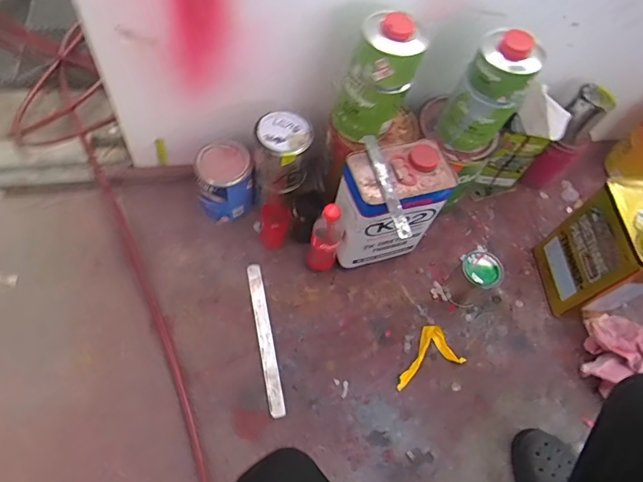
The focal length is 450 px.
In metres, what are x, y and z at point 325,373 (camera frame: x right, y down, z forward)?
(0.006, 0.239, 0.821)

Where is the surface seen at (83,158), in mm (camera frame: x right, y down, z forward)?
(-505, -174, 940)

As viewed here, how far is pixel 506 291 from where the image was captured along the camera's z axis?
94.4 centimetres

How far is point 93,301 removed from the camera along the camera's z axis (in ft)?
2.713

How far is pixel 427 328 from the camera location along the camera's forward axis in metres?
0.876

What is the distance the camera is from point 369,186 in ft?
2.388

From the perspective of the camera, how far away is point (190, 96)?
2.720 ft

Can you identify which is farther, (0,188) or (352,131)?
(0,188)

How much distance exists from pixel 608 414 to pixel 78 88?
3.900 ft

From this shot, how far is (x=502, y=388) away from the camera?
85.4cm

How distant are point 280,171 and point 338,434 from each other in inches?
18.55

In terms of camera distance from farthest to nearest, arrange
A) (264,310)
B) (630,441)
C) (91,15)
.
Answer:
(264,310) → (91,15) → (630,441)

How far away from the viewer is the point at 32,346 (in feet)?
2.564

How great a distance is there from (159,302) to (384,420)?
458 mm

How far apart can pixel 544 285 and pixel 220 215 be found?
2.262 ft

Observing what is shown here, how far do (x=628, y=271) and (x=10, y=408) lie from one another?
1.039m

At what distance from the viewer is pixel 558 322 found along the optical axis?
3.052 ft

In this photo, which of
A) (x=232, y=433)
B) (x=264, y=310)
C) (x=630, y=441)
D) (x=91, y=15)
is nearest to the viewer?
(x=630, y=441)

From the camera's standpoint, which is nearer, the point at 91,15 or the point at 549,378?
the point at 91,15

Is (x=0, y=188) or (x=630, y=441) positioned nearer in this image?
(x=630, y=441)

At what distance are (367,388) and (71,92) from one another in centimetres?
95.2

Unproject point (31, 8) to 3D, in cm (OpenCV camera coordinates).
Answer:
(-77.4, -62.0, 117.8)

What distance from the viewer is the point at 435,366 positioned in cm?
85.8
